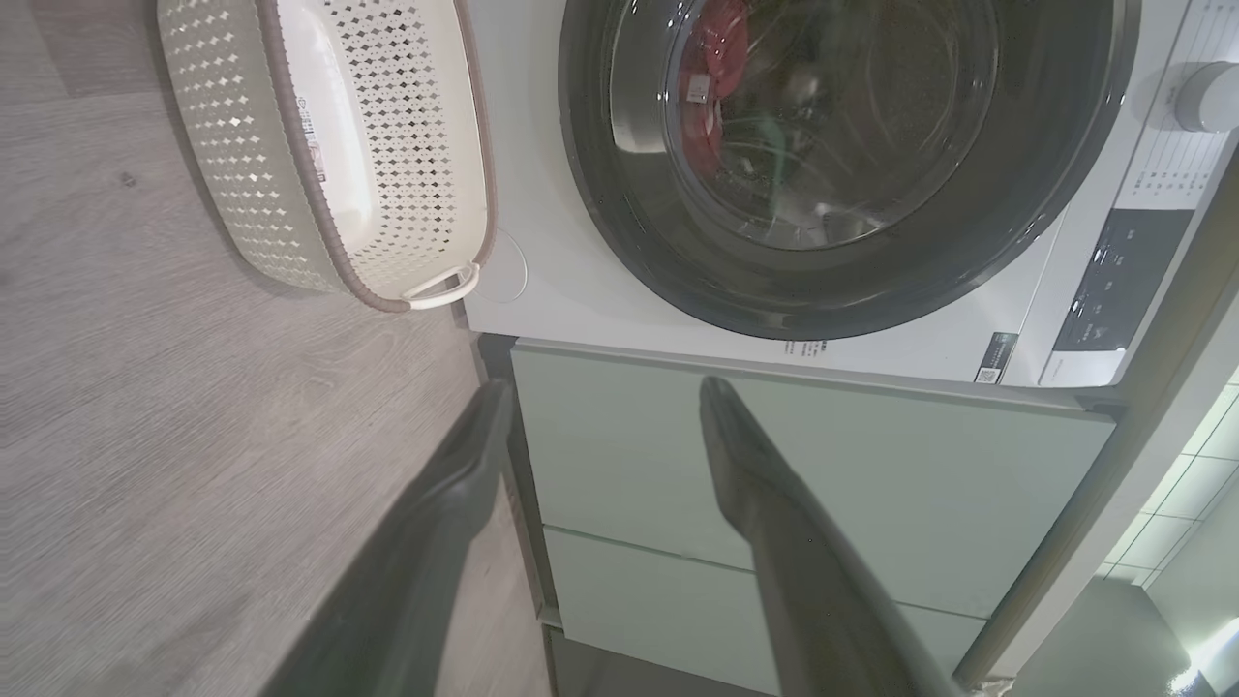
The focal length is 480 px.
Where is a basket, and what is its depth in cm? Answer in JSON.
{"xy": [329, 98], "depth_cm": 49.9}
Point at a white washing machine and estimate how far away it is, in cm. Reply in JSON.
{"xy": [884, 190], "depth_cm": 51.8}
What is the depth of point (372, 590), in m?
0.061
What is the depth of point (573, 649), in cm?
130.4
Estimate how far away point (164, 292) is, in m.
0.377
